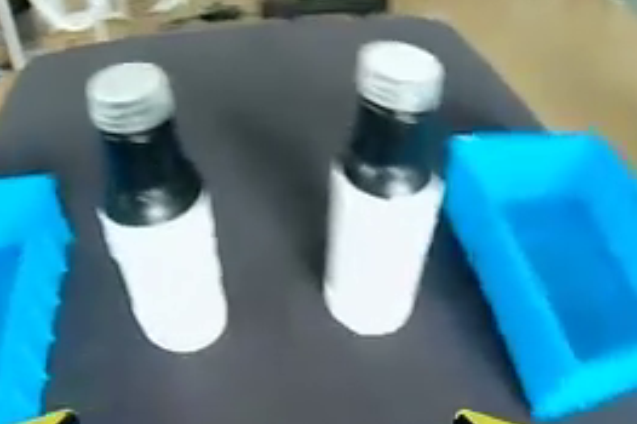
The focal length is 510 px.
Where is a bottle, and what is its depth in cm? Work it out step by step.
Position in the image: (158, 221)
Opposite edges: (100, 220), (207, 196)
Apparent size = sqrt((207 - 100)**2 + (220 - 196)**2) = 110 px
Physical size ~ 6.1 cm
Distance from the camera = focal length * physical size / apparent size = 510 * 6.1 / 110 = 28.3 cm
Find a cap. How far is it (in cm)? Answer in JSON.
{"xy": [400, 76], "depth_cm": 23.8}
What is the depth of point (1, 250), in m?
0.406
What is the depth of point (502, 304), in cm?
35.5
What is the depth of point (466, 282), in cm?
39.8
